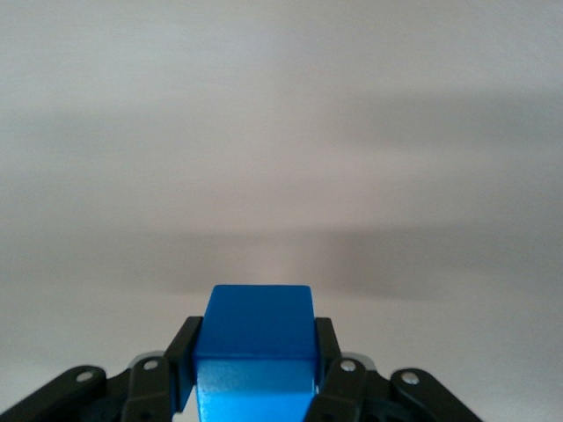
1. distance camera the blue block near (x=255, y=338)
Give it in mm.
138
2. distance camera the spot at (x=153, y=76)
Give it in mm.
238
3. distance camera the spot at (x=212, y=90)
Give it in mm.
237
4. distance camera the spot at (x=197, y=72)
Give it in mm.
234
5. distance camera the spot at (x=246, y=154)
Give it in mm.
252
